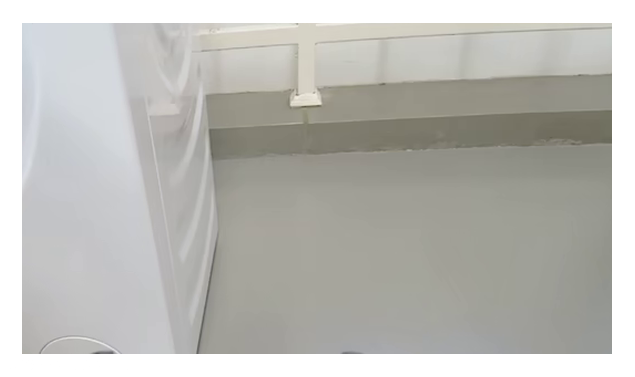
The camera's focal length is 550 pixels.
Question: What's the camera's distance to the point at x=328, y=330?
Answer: around 728 mm

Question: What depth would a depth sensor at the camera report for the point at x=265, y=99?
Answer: around 1336 mm

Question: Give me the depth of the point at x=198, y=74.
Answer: around 730 mm

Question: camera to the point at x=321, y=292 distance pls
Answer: around 803 mm

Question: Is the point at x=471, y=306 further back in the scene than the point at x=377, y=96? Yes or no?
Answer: no

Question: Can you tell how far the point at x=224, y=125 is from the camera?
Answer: around 1224 mm

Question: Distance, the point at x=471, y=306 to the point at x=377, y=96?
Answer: around 692 mm

